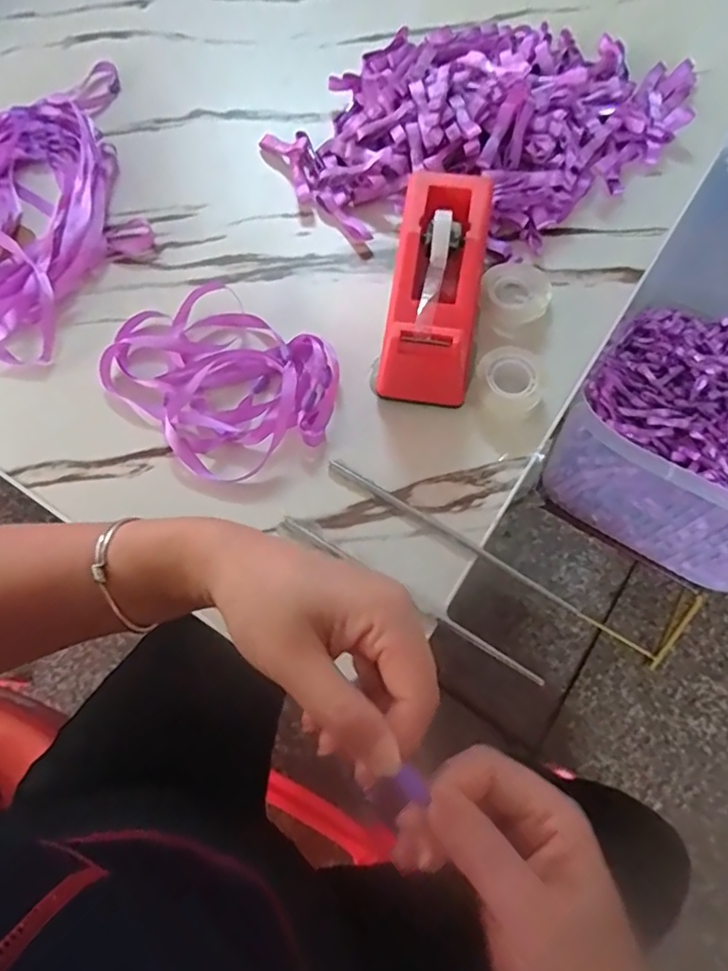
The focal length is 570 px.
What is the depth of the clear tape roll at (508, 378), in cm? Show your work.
Endpoints: (508, 345), (508, 419)
Actual size ≈ 5.1 cm
Size in pixels = 419 - 345 = 74 px
Depth = focal length · actual size / size in pixels = 570 · 5.1 / 74 = 39.3 cm
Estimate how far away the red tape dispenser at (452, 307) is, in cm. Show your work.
Endpoints: (452, 173), (419, 403)
Actual size ≈ 16.0 cm
Size in pixels = √((452 - 419)² + (403 - 173)²) = 232 px
Depth = focal length · actual size / size in pixels = 570 · 16.0 / 232 = 39.3 cm
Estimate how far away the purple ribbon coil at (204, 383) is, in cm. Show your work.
Endpoints: (176, 310), (318, 447)
Actual size ≈ 13.9 cm
Size in pixels = √((318 - 176)² + (447 - 310)²) = 197 px
Depth = focal length · actual size / size in pixels = 570 · 13.9 / 197 = 40.2 cm
